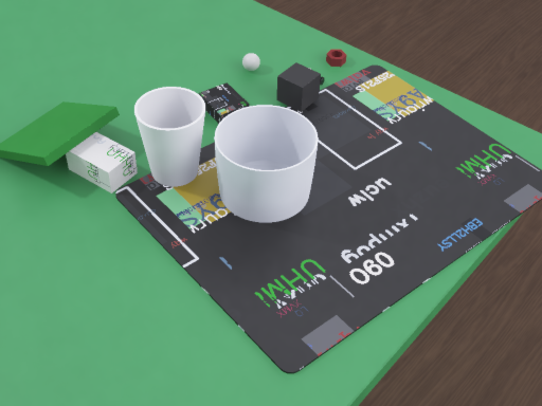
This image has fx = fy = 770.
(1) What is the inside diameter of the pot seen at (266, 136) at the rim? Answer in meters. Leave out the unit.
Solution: 0.114
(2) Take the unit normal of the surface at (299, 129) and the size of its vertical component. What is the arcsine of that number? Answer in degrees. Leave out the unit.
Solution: 2
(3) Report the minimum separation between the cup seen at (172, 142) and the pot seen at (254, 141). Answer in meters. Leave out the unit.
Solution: 0.018
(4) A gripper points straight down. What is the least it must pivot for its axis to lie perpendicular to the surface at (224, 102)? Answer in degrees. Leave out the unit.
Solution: 0
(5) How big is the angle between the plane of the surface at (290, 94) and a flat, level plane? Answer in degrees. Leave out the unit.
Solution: 90
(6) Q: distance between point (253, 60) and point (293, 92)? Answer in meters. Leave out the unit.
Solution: 0.102
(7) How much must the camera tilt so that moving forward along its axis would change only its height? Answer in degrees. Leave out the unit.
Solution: 45
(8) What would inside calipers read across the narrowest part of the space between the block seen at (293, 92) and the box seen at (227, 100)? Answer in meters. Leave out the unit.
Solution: 0.048
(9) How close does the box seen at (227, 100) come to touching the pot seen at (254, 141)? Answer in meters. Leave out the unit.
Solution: 0.082
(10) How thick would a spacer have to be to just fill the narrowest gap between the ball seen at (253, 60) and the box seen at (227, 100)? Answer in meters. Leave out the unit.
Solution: 0.055
